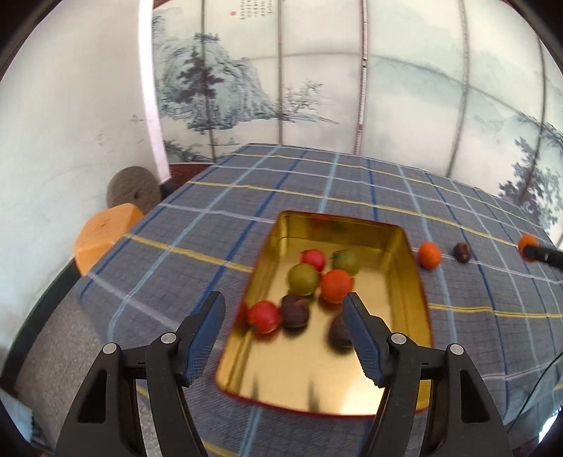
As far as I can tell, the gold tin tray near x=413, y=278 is 21.2 centimeters from the camera.
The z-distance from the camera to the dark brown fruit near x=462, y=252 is 26.9 centimeters.
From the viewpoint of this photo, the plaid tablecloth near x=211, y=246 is 31.4 centimeters away.
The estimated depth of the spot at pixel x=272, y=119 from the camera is 114.1 centimeters.
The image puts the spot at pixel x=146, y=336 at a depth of 19.3 centimeters.
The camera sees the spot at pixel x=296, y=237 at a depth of 31.9 centimeters.
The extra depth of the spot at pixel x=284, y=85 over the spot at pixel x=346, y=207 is 58.5 centimeters.
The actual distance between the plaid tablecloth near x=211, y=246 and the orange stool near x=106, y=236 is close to 60.0 centimeters.
